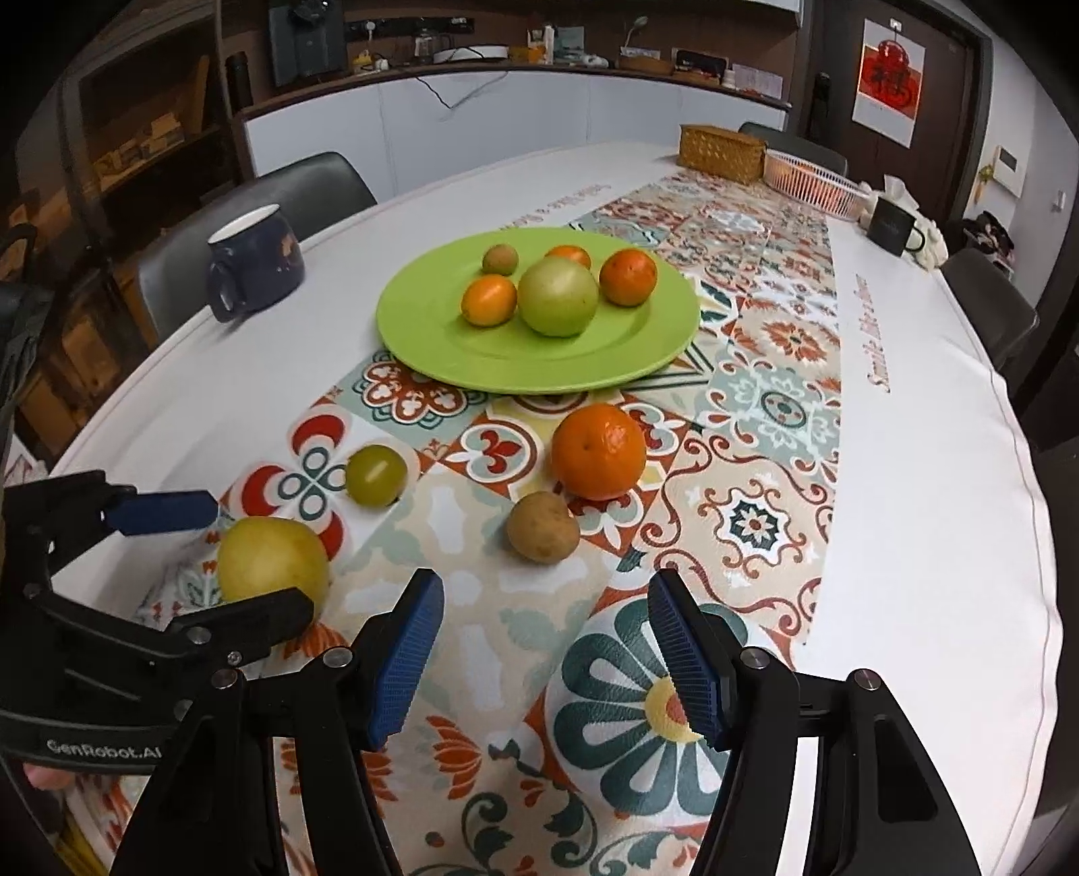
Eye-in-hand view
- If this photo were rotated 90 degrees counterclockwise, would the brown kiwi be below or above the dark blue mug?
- above
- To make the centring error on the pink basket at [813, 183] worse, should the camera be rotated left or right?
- left
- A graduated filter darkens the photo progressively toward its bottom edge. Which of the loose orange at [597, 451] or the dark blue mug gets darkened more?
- the loose orange
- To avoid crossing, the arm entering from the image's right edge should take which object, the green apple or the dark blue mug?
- the green apple
